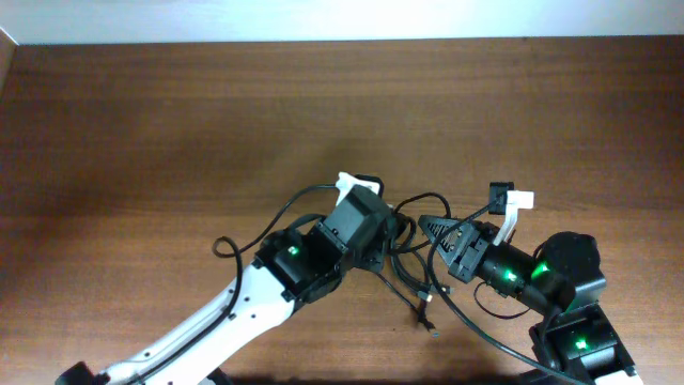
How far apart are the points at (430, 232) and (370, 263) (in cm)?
9.3
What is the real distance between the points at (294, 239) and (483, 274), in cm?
24.5
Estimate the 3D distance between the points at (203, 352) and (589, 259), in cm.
39.9
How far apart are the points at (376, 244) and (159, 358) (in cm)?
32.6
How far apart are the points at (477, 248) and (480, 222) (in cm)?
6.5
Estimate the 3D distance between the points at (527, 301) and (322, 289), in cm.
25.4
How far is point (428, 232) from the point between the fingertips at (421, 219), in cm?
2.1
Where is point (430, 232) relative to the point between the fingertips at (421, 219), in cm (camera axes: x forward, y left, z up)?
-1.2, -0.9, -1.7
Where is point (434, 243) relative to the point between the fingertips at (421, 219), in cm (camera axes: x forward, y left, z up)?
-1.7, -1.4, -3.0
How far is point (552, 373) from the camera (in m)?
0.539
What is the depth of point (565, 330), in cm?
54.6
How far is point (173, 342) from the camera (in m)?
0.446
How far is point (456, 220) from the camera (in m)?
0.636
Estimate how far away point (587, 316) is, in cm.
57.1
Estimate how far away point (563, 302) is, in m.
0.525
